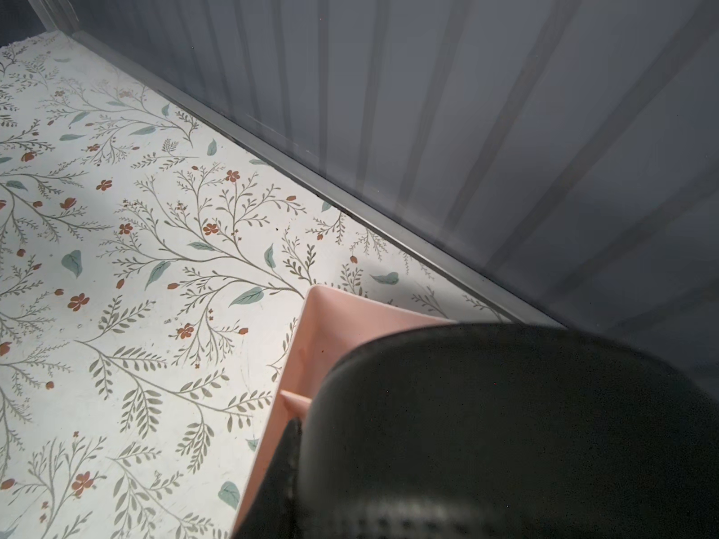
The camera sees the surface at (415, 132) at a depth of 27.9 centimeters.
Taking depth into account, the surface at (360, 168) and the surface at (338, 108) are 6.6 centimeters apart.
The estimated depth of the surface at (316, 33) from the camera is 26.9 centimeters.
